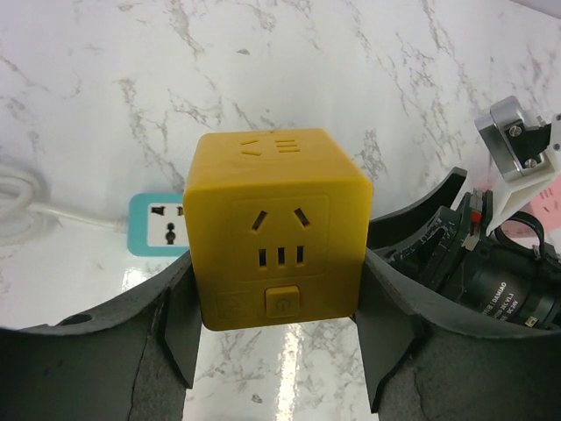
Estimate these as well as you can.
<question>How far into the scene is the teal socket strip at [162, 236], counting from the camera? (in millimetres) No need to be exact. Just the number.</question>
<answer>265</answer>
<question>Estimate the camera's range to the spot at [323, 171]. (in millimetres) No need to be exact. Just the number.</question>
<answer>110</answer>
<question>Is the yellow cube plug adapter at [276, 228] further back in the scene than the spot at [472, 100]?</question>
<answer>no</answer>
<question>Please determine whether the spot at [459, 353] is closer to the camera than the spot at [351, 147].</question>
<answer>yes</answer>
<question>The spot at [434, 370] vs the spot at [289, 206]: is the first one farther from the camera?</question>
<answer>no</answer>
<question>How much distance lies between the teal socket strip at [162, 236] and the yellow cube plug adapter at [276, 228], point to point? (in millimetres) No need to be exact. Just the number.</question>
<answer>183</answer>
